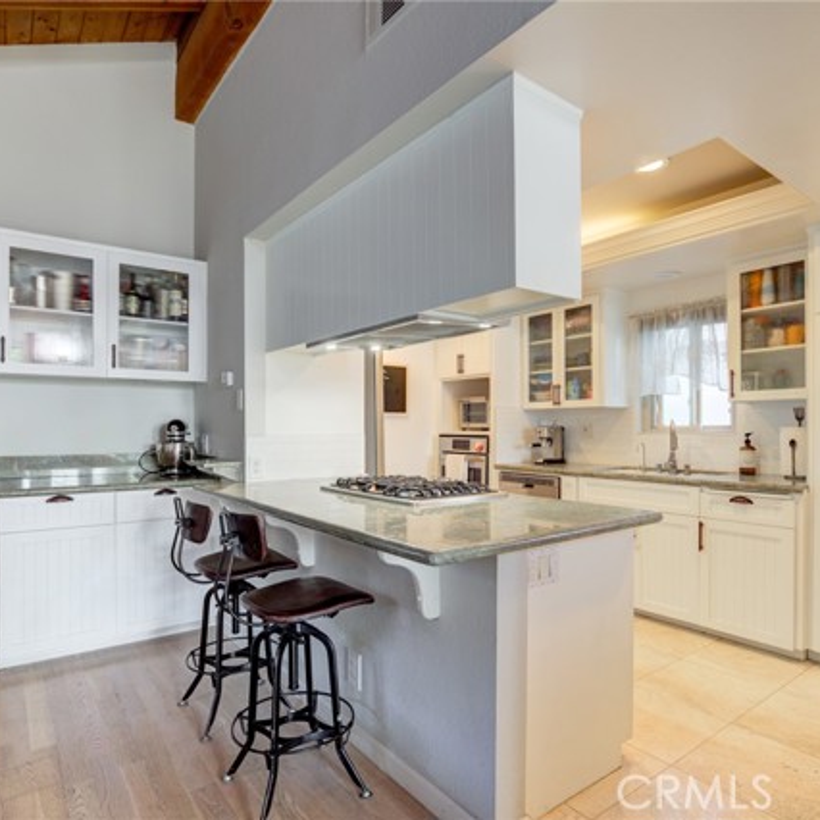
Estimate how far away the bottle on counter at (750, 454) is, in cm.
366.0
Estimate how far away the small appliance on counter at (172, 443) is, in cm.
379.5
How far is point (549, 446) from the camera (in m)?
4.871
